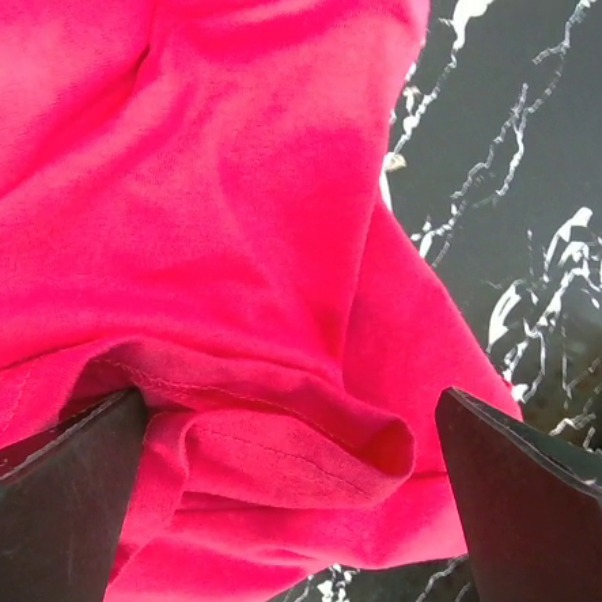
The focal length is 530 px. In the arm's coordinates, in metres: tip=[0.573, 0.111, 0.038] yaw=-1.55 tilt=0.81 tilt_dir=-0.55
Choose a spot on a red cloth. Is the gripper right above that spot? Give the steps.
Red cloth: at (110, 196)
Where the gripper would land: (282, 401)
Gap right in the picture: about -0.041 m
Gap up in the picture: about 0.056 m
Picture right, in the arm's axes = (cos(yaw), sin(yaw)) = (cos(-1.55), sin(-1.55)) = (0.021, -1.000)
Picture up, in the arm's axes = (-sin(yaw), cos(yaw)) = (1.000, 0.021)
Move = gap right * picture right + gap up * picture up = -0.041 * (0.021, -1.000) + 0.056 * (1.000, 0.021) = (0.055, 0.042) m
Target = tip + move = (0.573, 0.111) + (0.055, 0.042) = (0.628, 0.153) m
Distance to move = sqrt(0.055^2 + 0.042^2) = 0.069 m
Lined up (within 0.02 m)? 0.069 >= 0.02, so no
